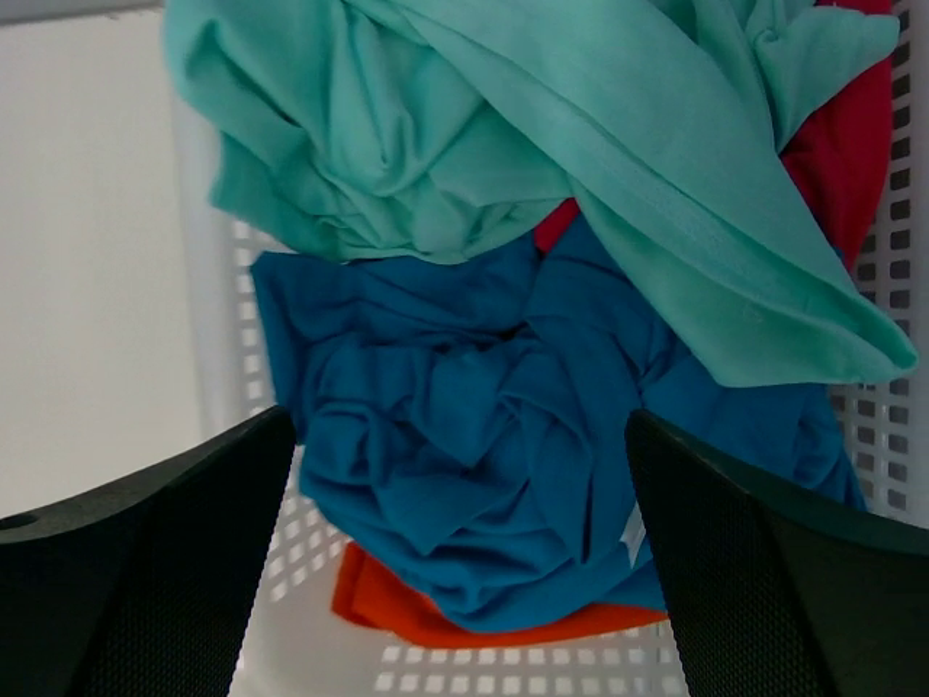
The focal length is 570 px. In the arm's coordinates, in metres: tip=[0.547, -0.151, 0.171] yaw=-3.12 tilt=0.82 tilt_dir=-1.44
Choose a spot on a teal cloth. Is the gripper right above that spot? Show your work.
Teal cloth: at (421, 129)
Spot straight below the gripper: (482, 381)
Gap right in the image ≈ -0.023 m
Gap up in the image ≈ 0.098 m
Image right, in the arm's axes = (cos(yaw), sin(yaw)) = (cos(-3.12), sin(-3.12)) = (-1.000, -0.022)
Image up, in the arm's axes = (-sin(yaw), cos(yaw)) = (0.022, -1.000)
Move = gap right * image right + gap up * image up = -0.023 * (-1.000, -0.022) + 0.098 * (0.022, -1.000) = (0.025, -0.097) m
Target = tip + move = (0.547, -0.151) + (0.025, -0.097) = (0.572, -0.248) m
Length of the move = sqrt(0.025^2 + (-0.097)^2) = 0.100 m
Lined up (within 0.02 m)? 0.100 >= 0.02, so no
